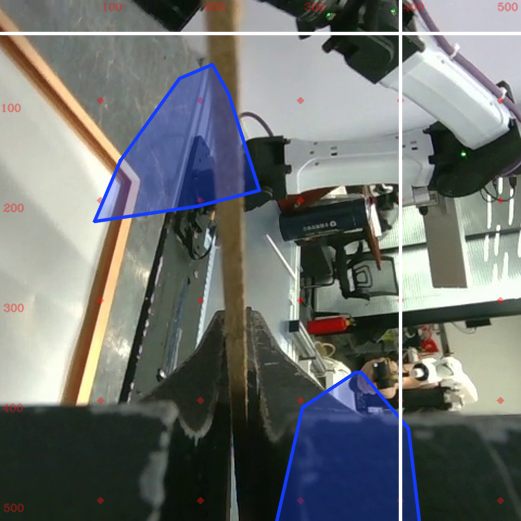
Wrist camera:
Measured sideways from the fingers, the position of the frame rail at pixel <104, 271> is 14 cm left.
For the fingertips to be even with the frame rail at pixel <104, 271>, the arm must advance 21 cm.
